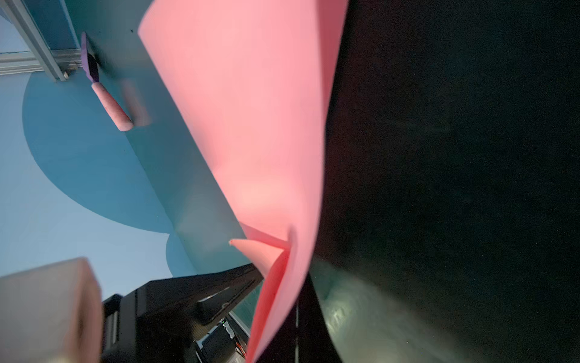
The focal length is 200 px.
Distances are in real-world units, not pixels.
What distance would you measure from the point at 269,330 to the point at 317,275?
50 mm

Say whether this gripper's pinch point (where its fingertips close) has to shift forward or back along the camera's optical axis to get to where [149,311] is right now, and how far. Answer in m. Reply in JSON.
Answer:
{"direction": "forward", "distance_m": 0.022}

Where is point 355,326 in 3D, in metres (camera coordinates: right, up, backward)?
(0.032, -0.075, -0.103)

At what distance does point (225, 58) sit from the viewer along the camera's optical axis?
0.07 meters

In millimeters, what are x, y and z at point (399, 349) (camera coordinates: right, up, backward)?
(45, -71, -86)

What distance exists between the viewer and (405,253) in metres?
0.07

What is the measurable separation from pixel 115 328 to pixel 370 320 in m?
0.13

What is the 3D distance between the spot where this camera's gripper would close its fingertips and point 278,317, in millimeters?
27

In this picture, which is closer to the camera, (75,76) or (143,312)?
(143,312)

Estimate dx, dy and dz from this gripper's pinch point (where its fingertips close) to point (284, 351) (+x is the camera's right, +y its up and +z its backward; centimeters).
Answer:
(-0.1, 0.2, 3.6)

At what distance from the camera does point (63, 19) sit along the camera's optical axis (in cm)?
49.0

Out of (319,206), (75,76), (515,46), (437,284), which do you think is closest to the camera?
(515,46)

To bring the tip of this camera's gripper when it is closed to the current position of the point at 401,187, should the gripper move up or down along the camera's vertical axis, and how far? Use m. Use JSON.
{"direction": "up", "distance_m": 0.045}

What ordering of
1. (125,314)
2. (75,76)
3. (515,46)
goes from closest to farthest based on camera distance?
(515,46), (125,314), (75,76)

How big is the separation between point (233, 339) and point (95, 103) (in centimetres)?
73.0

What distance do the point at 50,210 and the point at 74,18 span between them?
1.487 ft

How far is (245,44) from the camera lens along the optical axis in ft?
0.21

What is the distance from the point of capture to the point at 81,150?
588 mm

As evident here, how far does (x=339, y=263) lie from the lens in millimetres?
92

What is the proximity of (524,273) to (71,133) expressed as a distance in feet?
2.88

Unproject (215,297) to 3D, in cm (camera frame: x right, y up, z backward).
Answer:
(-5.5, -8.6, -14.6)

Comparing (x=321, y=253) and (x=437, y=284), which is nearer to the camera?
(x=437, y=284)

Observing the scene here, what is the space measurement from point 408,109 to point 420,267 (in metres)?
0.05

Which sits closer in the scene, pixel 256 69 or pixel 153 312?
pixel 256 69

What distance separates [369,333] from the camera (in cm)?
9.7

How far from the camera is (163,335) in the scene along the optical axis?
0.432 feet

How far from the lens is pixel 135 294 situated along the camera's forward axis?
11.8cm
